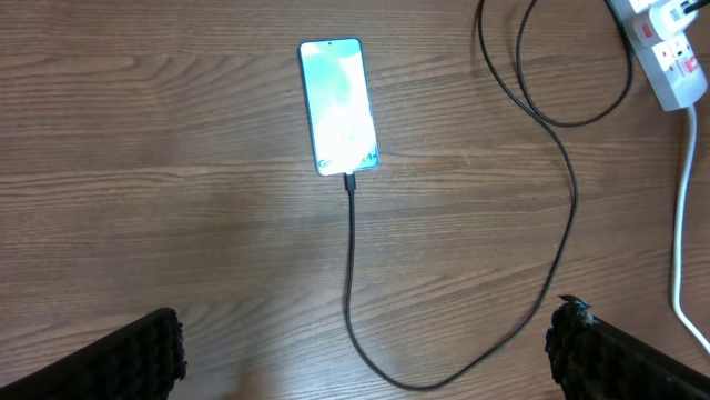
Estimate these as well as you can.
Question: How long is the phone in actual size? A rough figure will do.
Answer: Around 16 cm.

Question: Let's figure out how wide the phone is. A rough figure will do.
Answer: Around 8 cm.

Question: depth of the phone
A rough figure will do.
Answer: Around 44 cm.

